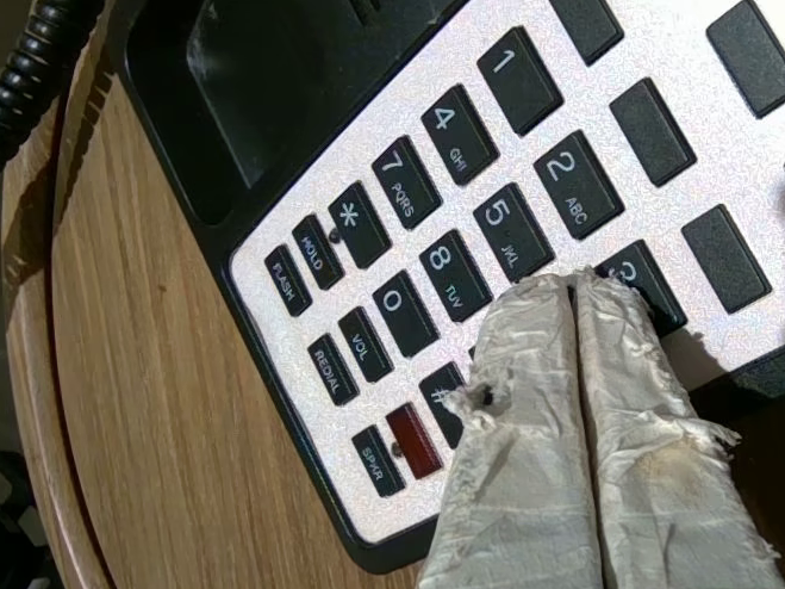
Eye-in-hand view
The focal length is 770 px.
Turn this picture upside down. Is the red key near <402, 419> then on the right or left of the keypad?
=> Right.
If a card slides sideways across the lens and the keypad is still visible after the red key near <402, 419> is hidden, which side did the card come from, left or right?
=> Left.
If the image is covered over from the bottom upward, is the keypad hidden before the red key near <402, 419>?
=> No.
